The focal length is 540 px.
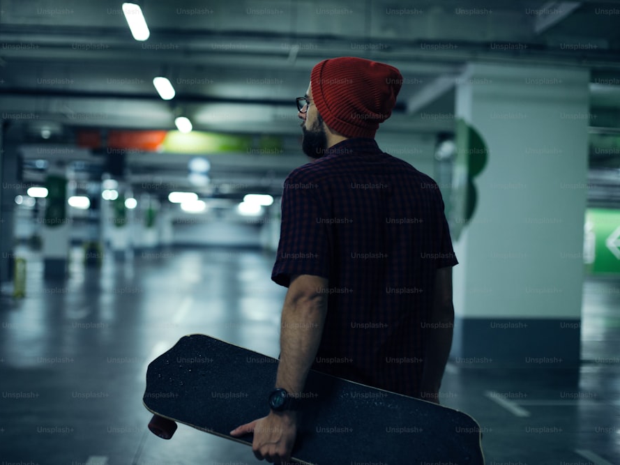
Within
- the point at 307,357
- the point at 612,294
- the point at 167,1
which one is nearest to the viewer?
the point at 307,357

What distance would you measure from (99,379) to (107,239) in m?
36.0

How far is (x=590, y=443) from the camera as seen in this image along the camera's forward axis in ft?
14.2

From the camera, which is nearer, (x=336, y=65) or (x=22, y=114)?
(x=336, y=65)

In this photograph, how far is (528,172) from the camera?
7.06m

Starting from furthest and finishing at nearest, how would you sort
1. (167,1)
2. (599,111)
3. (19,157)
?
(19,157)
(599,111)
(167,1)

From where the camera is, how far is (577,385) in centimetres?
612

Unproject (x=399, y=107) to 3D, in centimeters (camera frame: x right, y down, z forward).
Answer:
(165, -233, 1014)

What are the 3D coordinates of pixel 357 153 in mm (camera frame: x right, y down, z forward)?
(133, -221, 1534)

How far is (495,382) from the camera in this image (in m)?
6.10

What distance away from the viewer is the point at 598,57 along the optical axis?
6573 mm

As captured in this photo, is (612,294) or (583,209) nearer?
(583,209)

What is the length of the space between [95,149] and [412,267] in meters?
14.8

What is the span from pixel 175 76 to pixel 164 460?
286 inches

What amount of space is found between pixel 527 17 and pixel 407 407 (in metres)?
6.74

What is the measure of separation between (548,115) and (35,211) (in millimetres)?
36062

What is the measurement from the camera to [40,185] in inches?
1031

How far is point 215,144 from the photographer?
11.9 m

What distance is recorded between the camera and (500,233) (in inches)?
277

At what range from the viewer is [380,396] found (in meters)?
1.42

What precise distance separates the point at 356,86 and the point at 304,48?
5129mm

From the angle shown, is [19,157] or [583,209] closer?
[583,209]

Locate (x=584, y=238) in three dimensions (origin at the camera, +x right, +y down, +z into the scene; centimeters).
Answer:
(346, 7, 696)
